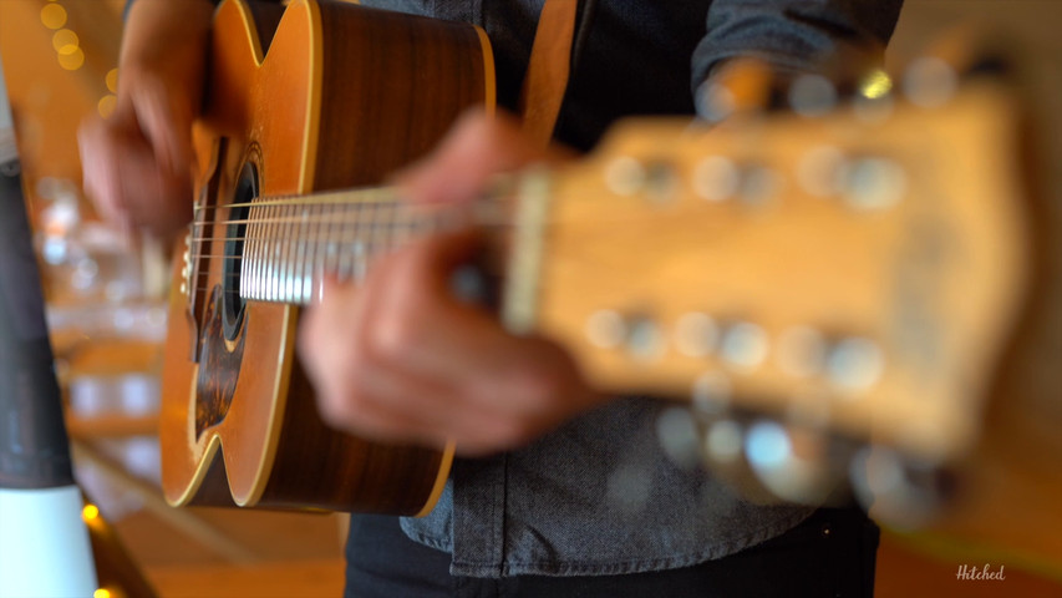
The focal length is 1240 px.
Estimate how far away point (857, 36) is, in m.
0.477
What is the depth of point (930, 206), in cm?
32.4
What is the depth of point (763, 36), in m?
0.473
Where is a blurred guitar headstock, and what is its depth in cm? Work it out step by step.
Location: (804, 275)
Edges: (535, 324), (1032, 231)
Size in the image = √((1032 - 535)² + (324 - 231)²) = 506 px
True size ≈ 14.5 cm
Depth = focal length · true size / size in the image = 1240 · 14.5 / 506 = 35.5 cm
